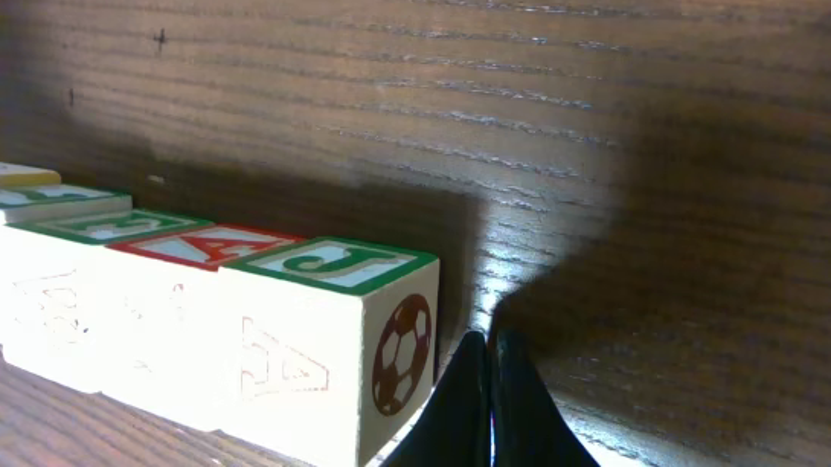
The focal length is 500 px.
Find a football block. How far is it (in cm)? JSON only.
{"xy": [336, 296], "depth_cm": 7.6}
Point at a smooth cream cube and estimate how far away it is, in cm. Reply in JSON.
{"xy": [170, 319], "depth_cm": 8.7}
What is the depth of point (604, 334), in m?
0.09
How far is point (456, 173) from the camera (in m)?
0.10
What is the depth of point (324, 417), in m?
0.08
